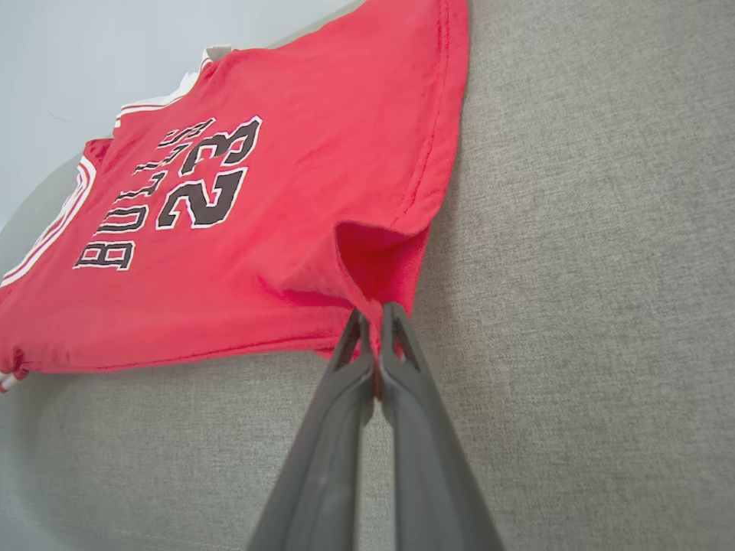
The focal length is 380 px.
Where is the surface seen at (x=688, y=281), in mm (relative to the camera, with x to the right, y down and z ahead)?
(110, 2, 120)

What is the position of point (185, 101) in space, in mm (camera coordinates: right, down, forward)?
(-180, -173, 394)

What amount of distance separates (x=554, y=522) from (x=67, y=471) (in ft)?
0.901

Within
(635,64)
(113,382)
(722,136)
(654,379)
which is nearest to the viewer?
(654,379)

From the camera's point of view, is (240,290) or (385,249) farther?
(240,290)

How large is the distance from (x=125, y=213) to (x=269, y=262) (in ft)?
0.635

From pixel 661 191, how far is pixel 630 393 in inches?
3.11

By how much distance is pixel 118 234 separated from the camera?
11.90 inches

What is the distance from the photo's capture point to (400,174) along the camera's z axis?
195 millimetres

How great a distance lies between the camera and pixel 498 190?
169mm

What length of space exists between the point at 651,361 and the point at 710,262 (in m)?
0.041

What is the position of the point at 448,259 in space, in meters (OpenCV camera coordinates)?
(0.036, -0.007, 0.165)

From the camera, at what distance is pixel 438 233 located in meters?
0.174

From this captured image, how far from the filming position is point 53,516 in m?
0.219

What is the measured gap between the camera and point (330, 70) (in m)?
0.275

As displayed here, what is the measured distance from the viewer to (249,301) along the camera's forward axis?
198 millimetres

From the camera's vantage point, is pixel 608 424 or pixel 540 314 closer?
pixel 608 424

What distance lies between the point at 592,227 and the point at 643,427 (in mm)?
75

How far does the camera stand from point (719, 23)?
162mm

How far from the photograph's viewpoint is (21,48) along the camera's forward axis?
0.653 m

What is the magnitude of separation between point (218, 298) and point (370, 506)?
0.438 ft

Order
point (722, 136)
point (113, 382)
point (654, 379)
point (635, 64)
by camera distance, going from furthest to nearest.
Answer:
1. point (113, 382)
2. point (635, 64)
3. point (722, 136)
4. point (654, 379)

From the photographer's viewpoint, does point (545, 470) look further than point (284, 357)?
No
